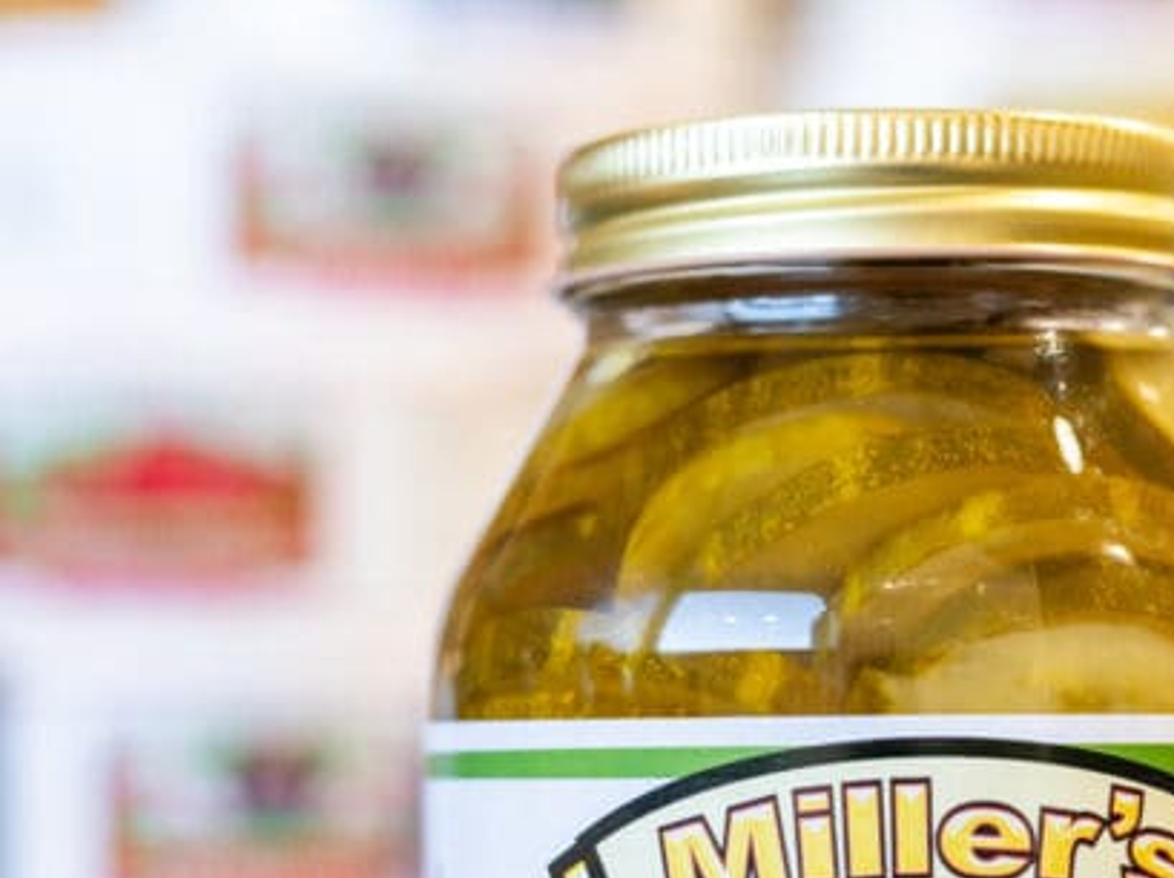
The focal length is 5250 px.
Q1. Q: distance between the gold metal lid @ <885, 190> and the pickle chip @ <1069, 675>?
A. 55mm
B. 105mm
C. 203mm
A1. A

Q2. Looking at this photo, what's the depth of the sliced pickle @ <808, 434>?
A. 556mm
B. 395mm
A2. A

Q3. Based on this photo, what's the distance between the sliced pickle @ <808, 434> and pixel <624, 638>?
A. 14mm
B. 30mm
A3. B

